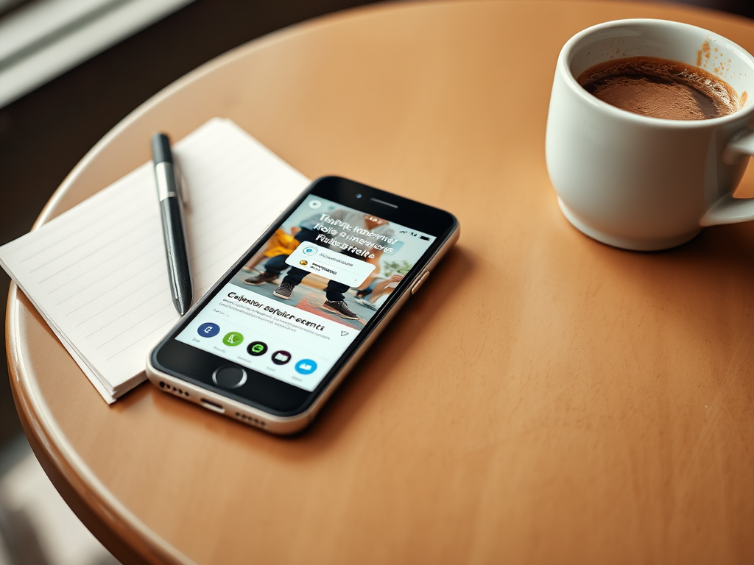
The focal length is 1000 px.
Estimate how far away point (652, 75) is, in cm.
45.6
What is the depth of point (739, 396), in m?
0.407
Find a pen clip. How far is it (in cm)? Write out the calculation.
Pixel: (180, 182)
Endpoints: (174, 156), (185, 206)
Apparent size = sqrt((185 - 174)**2 + (206 - 156)**2) = 51 px
Physical size ~ 2.5 cm
Distance from the camera = focal length * physical size / apparent size = 1000 * 2.5 / 51 = 49.0 cm
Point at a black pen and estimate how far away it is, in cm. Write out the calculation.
Pixel: (173, 224)
Endpoints: (159, 133), (185, 313)
Apparent size = sqrt((185 - 159)**2 + (313 - 133)**2) = 182 px
Physical size ~ 8.3 cm
Distance from the camera = focal length * physical size / apparent size = 1000 * 8.3 / 182 = 45.6 cm
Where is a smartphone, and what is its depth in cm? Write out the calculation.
Pixel: (302, 305)
Endpoints: (187, 400), (420, 203)
Apparent size = sqrt((420 - 187)**2 + (400 - 203)**2) = 305 px
Physical size ~ 12.9 cm
Distance from the camera = focal length * physical size / apparent size = 1000 * 12.9 / 305 = 42.3 cm
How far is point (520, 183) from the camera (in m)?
0.493
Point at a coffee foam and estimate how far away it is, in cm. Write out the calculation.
Pixel: (660, 88)
Endpoints: (579, 76), (739, 101)
Apparent size = sqrt((739 - 579)**2 + (101 - 76)**2) = 162 px
Physical size ~ 7.2 cm
Distance from the camera = focal length * physical size / apparent size = 1000 * 7.2 / 162 = 44.4 cm
